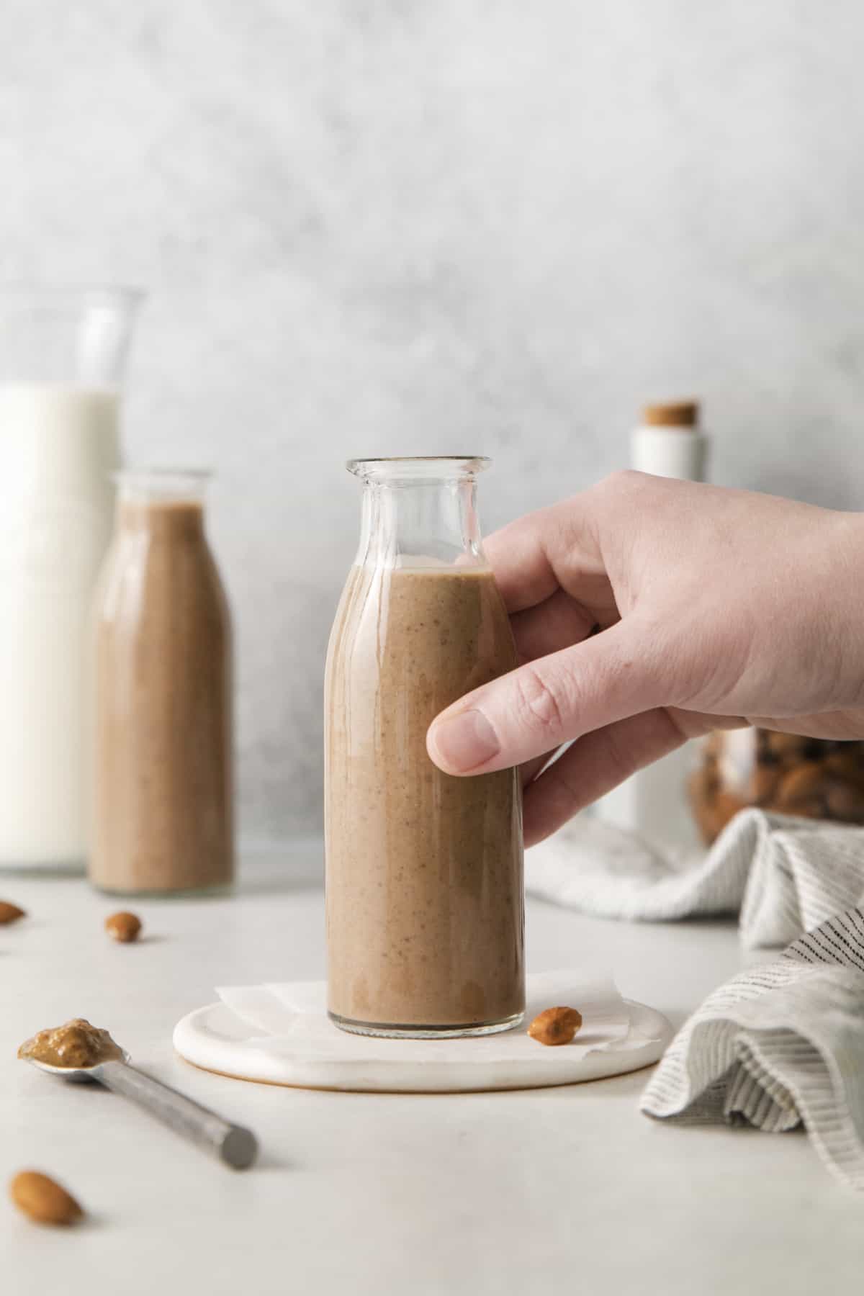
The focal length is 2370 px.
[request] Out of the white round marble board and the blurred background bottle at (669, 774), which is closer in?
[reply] The white round marble board.
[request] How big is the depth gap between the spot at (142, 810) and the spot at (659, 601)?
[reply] About 28.6 centimeters.
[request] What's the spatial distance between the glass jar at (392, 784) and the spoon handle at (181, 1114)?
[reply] About 11.1 centimeters.
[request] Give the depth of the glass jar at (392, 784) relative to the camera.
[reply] About 63.9 centimeters.
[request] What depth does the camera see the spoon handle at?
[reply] About 57.7 centimeters.
